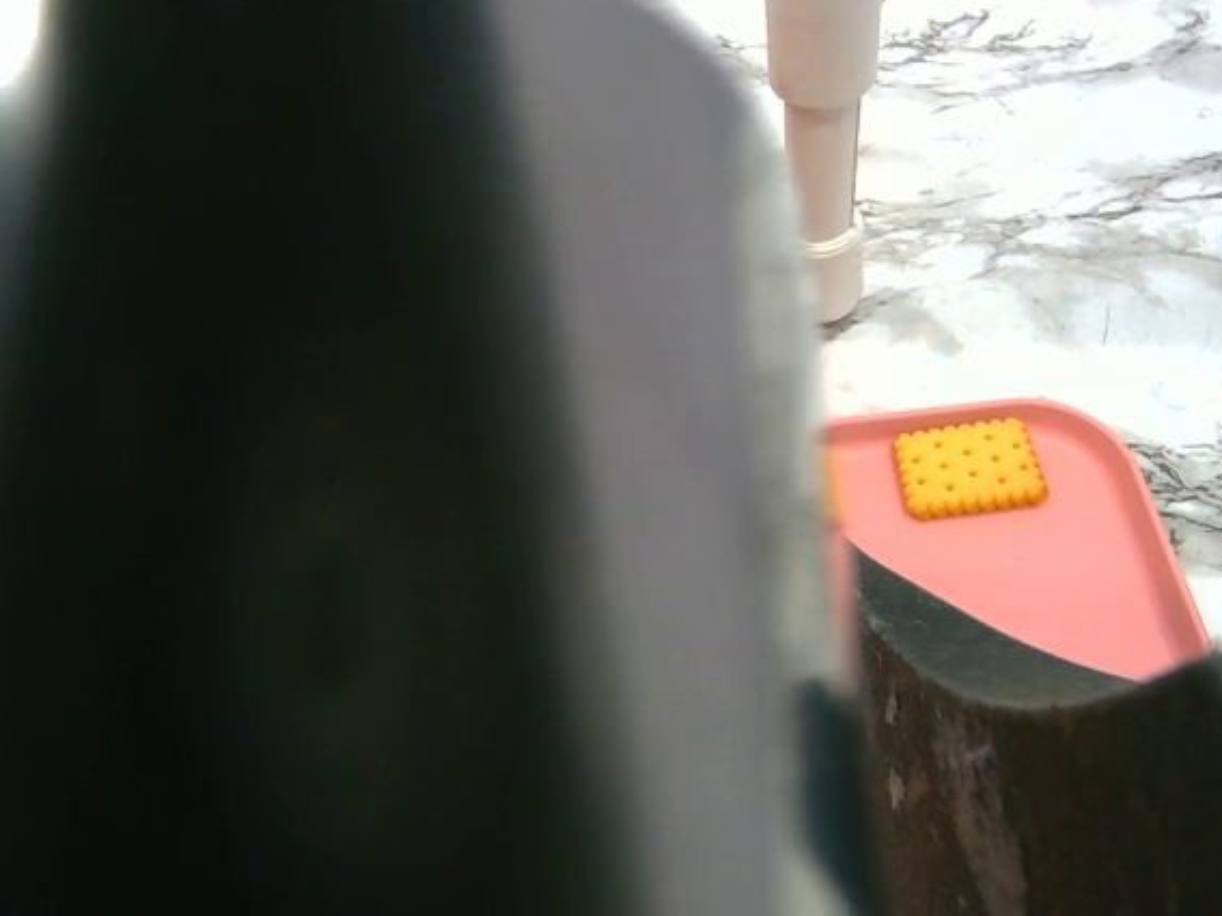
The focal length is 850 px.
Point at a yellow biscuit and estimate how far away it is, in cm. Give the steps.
Location: (968, 468)
Endpoints: (901, 480), (1035, 459)
Size in pixels = √((1035 - 901)² + (480 - 459)²) = 136 px
Actual size ≈ 4.6 cm
Distance from the camera = focal length · actual size / size in pixels = 850 · 4.6 / 136 = 28.7 cm
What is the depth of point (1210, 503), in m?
0.284
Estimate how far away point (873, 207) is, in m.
0.390
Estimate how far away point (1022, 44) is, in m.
0.439
